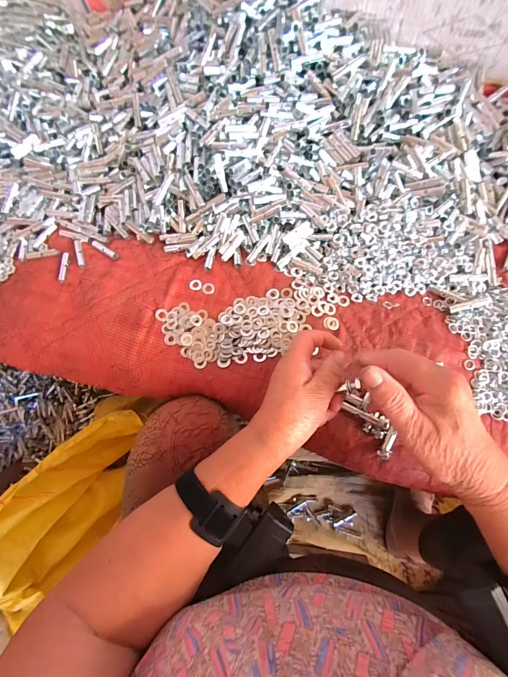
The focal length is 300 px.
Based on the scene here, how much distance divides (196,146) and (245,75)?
0.352ft

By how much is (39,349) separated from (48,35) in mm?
497

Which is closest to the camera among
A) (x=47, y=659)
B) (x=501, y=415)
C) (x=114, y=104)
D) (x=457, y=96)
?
(x=47, y=659)

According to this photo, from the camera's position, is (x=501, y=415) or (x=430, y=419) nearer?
(x=430, y=419)

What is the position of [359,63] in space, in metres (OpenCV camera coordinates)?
(0.137, -0.358, 0.392)

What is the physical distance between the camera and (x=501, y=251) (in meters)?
0.392

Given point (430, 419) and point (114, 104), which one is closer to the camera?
point (430, 419)

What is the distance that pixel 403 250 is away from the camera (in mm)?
385

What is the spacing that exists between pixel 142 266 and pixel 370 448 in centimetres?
37.2

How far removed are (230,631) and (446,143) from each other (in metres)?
0.564

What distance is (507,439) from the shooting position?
334 mm

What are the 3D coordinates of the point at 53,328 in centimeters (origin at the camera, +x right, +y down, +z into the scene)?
(-26.5, -1.3, 39.9)

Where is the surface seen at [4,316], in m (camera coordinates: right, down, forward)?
(-0.331, -0.029, 0.401)

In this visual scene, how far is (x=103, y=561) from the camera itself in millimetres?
243

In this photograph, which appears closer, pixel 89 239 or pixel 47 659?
pixel 47 659

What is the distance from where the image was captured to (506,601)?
214 mm

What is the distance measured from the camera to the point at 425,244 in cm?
38.4

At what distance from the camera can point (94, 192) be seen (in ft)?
1.448

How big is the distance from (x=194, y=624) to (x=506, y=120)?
64.9 centimetres

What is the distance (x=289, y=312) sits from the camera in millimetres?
384

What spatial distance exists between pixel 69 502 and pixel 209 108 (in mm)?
599

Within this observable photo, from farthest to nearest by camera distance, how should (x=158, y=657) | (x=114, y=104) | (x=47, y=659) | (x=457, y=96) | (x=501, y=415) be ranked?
(x=114, y=104), (x=457, y=96), (x=501, y=415), (x=158, y=657), (x=47, y=659)

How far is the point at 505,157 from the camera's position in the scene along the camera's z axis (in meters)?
0.382
